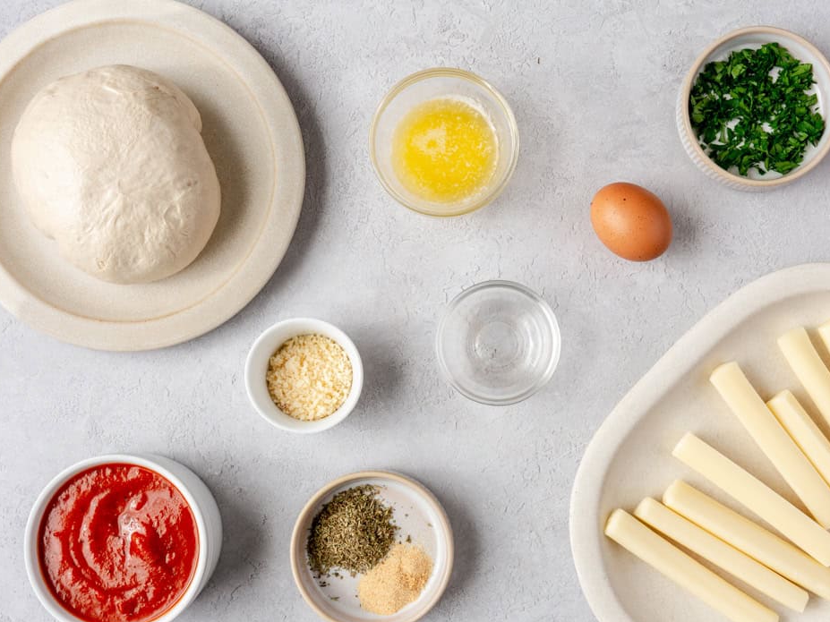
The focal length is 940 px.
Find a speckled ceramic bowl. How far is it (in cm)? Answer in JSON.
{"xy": [824, 106], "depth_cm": 56.6}
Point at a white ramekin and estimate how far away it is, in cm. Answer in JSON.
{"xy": [202, 527], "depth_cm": 54.0}
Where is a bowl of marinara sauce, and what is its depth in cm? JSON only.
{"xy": [123, 544], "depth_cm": 54.6}
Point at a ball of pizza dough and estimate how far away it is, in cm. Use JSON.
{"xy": [117, 174], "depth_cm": 51.6}
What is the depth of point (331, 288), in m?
0.58
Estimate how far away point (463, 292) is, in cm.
56.2
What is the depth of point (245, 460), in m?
0.58
